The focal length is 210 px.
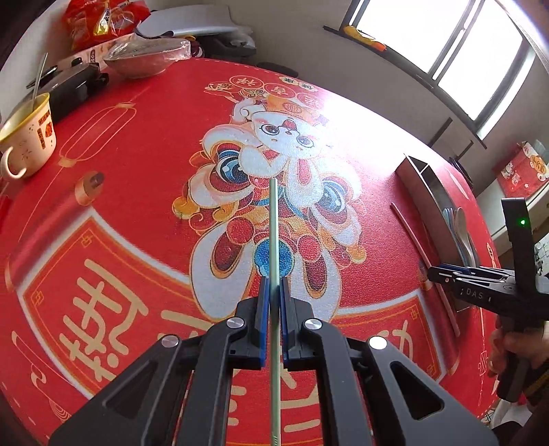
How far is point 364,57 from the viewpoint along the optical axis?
2.637 ft

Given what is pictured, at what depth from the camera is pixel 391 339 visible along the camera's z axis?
0.163 metres

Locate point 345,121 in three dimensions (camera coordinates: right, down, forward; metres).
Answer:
(0.150, -0.219, 0.376)

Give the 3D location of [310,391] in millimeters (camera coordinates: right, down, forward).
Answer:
(29, 125, 125)

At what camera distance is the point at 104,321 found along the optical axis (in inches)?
4.26

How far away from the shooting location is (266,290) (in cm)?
10.6

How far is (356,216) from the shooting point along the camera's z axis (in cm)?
23.3

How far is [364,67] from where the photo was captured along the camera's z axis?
0.855 m

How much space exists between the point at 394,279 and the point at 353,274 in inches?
2.30

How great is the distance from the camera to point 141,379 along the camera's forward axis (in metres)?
0.046

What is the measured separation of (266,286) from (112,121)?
1.021 ft

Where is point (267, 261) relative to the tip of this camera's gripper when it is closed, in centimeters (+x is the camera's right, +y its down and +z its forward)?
(-0.4, -0.7, 4.3)

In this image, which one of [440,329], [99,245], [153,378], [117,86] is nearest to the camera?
[153,378]

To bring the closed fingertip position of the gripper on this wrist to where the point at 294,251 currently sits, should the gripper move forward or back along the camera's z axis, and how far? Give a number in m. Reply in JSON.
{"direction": "forward", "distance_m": 0.056}

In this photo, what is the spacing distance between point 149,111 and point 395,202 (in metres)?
0.391

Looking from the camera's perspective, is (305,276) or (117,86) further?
(117,86)

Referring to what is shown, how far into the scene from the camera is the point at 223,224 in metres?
0.180

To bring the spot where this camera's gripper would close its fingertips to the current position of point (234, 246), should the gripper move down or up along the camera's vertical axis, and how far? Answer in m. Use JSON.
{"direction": "up", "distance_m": 0.020}

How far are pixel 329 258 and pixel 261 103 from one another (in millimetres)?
285

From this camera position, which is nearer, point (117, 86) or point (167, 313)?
point (167, 313)

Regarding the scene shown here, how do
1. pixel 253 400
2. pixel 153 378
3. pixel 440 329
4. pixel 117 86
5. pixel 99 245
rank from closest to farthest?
pixel 153 378, pixel 253 400, pixel 99 245, pixel 440 329, pixel 117 86

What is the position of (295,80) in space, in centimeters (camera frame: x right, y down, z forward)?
(5.8, -37.5, 44.1)

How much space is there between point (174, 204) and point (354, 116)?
434 mm

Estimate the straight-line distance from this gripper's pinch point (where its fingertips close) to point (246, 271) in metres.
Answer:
0.039

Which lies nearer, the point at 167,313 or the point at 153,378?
the point at 153,378

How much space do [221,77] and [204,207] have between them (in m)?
0.340

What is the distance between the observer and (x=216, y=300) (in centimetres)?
14.6
